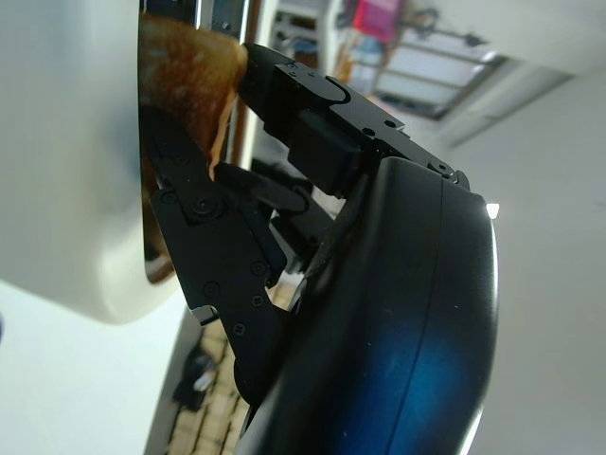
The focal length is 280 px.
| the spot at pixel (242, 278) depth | 7.1cm |
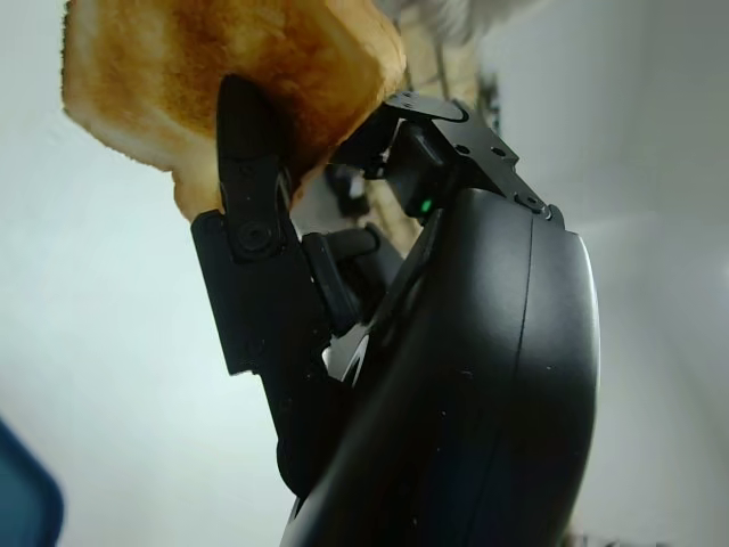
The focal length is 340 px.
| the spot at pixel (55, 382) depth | 21.0cm |
